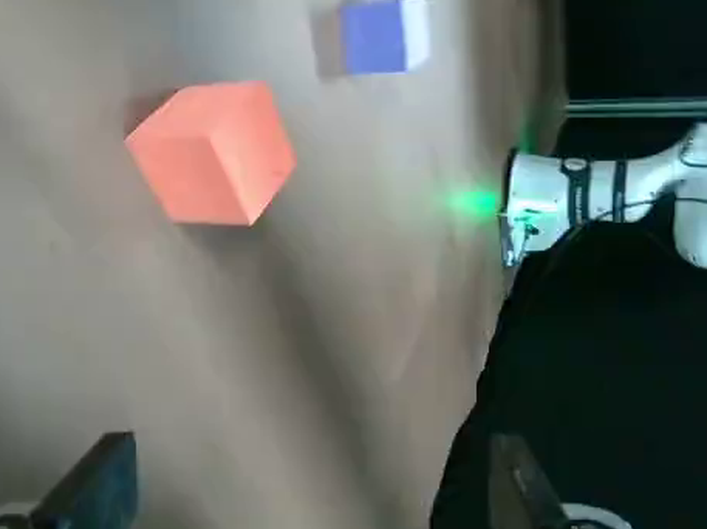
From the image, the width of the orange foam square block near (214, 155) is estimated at 8.6 centimetres.
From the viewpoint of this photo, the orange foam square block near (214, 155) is 31.5 centimetres away.
